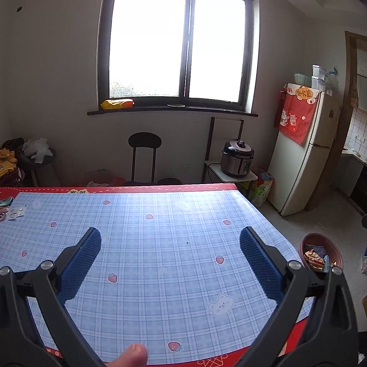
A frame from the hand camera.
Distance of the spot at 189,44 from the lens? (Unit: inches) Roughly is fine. 45 in.
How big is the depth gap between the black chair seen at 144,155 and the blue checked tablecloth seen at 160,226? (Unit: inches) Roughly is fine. 36 in.
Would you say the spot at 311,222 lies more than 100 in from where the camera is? No.
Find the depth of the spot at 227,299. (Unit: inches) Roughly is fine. 14 in.
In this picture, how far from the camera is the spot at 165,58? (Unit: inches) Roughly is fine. 47 in.
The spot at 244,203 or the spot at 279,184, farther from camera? The spot at 279,184.
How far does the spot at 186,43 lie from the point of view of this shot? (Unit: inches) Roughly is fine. 45 in.
